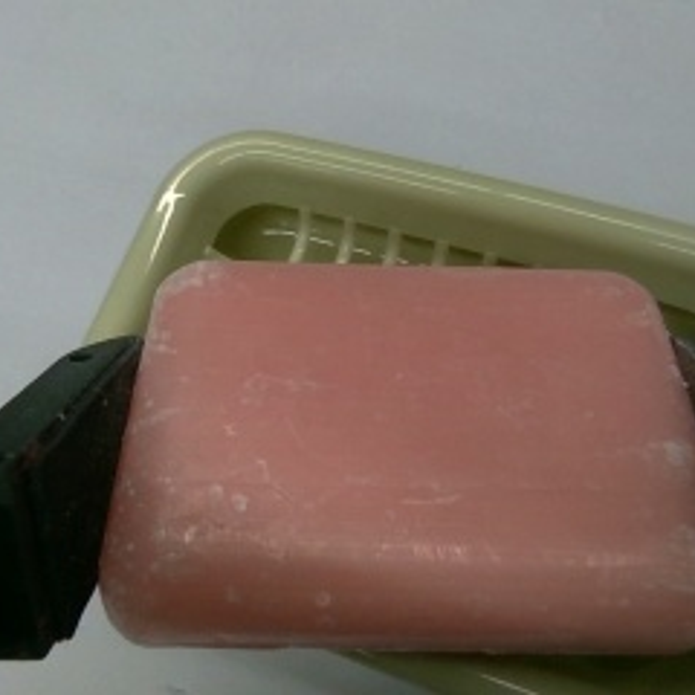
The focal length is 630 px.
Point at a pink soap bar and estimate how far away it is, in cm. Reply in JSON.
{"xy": [415, 479], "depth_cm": 7.1}
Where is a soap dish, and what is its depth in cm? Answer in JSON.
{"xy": [276, 195], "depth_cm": 13.1}
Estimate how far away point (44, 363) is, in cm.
15.3
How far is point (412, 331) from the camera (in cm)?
8.3
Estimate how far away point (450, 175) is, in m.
0.119
